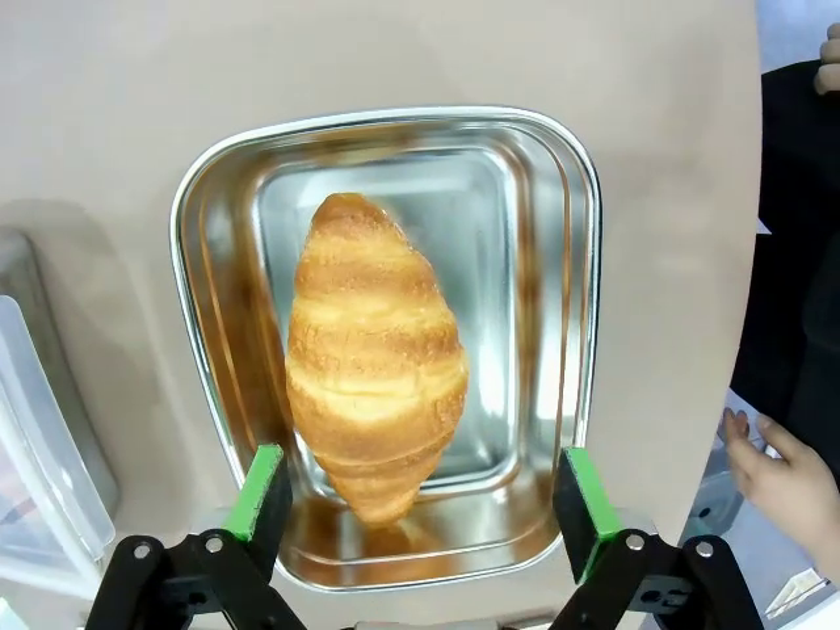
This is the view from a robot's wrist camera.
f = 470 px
The croissant is roughly 6.6 cm across.
Relative to the camera, the open steel container sits at a depth of 16.1 cm.
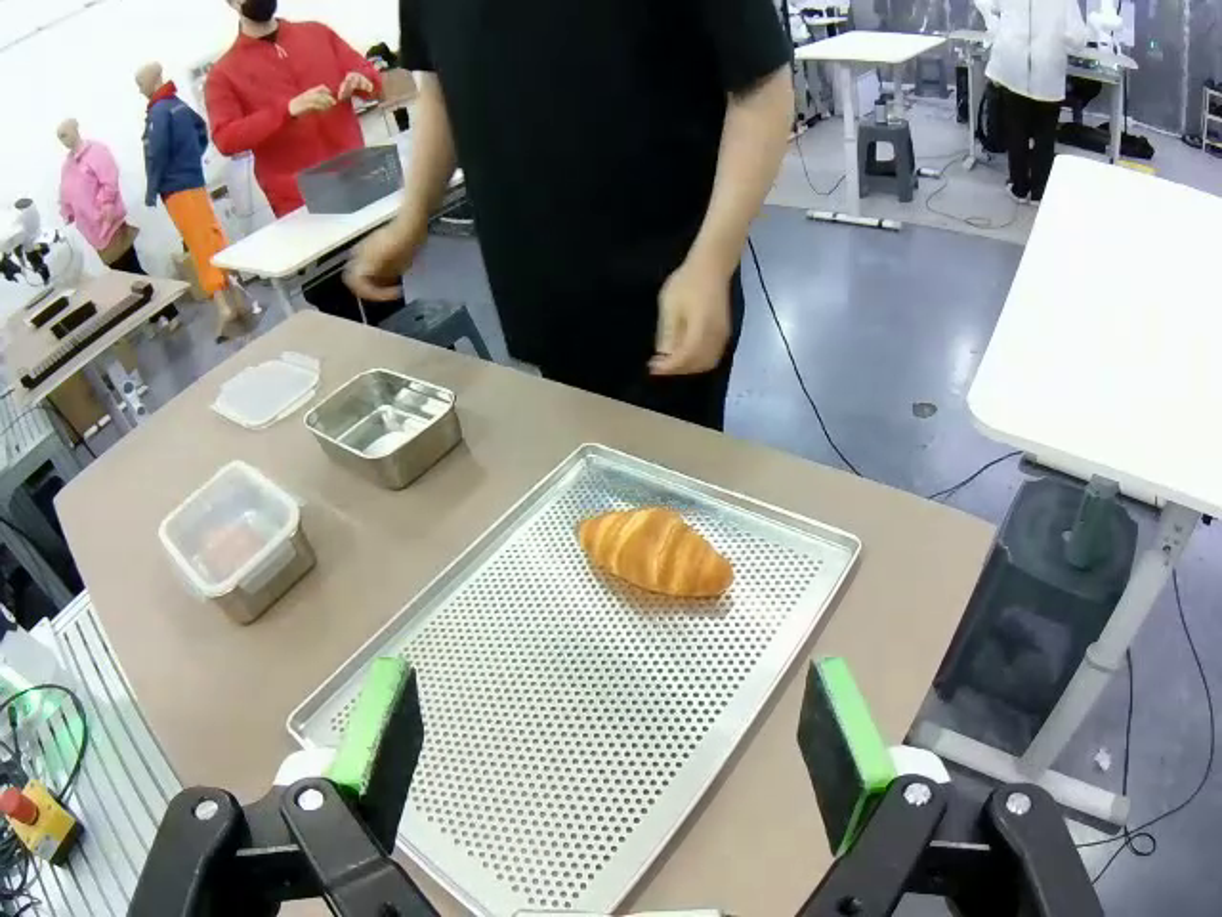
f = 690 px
The golden-brown crescent-shaped bread is roughly 7.4 cm across.
Relative to the camera, the silver perforated metal tray sits at a depth of 50.1 cm.
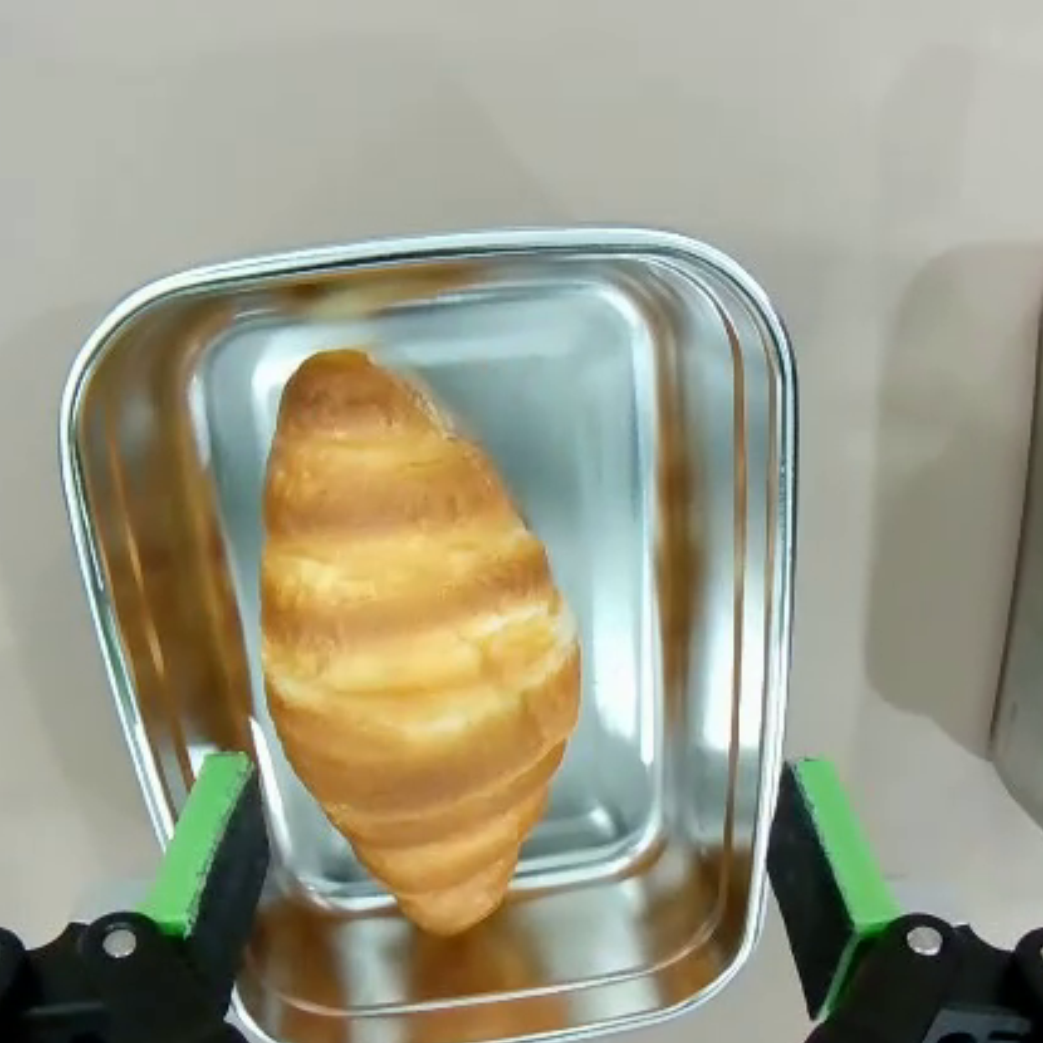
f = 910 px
The bread is roughly 6.6 cm across.
Relative to the camera, the bread sits at a depth of 17.5 cm.
